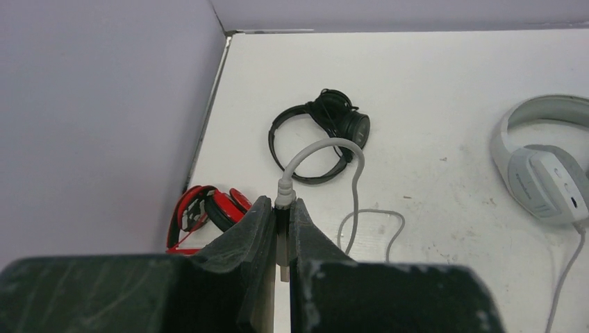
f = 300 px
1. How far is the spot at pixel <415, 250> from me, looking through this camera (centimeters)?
about 46.0 centimetres
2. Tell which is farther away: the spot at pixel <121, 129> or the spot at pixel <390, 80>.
the spot at pixel <390, 80>
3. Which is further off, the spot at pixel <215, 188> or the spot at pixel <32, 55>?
the spot at pixel <215, 188>
